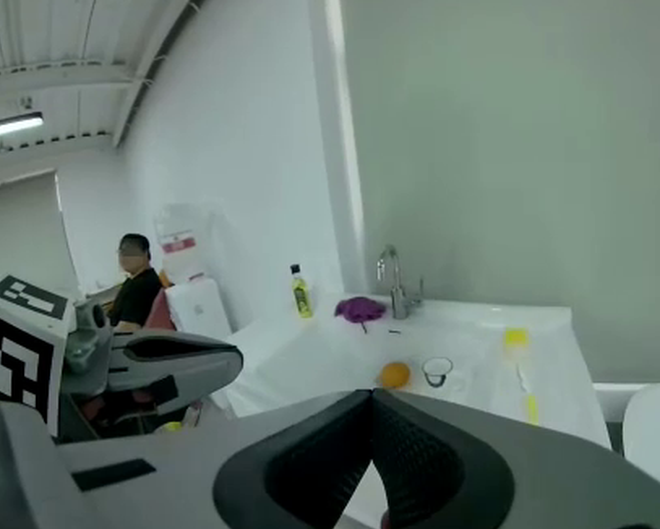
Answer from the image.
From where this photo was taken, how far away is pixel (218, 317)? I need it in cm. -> 146.4 centimetres.
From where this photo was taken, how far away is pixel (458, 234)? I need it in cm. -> 75.1 centimetres.
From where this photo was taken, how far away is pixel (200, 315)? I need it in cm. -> 138.8 centimetres.
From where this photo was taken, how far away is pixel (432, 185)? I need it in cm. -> 76.1 centimetres.
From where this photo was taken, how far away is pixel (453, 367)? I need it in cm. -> 59.3 centimetres.
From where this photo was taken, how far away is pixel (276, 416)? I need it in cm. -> 8.3 centimetres.
